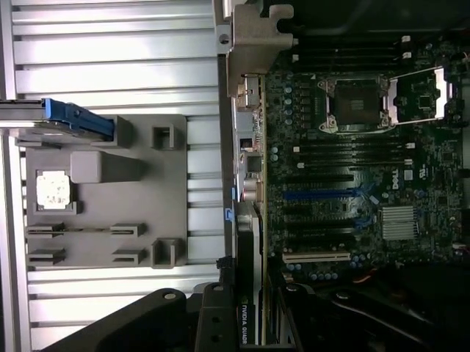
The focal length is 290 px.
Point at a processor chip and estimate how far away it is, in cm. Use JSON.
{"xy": [53, 187], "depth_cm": 37.6}
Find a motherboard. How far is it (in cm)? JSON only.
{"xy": [345, 161], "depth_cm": 38.0}
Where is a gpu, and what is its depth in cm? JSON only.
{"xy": [248, 250], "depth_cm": 13.9}
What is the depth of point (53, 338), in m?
0.405
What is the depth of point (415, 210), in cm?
37.9
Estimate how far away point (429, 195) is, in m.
0.384
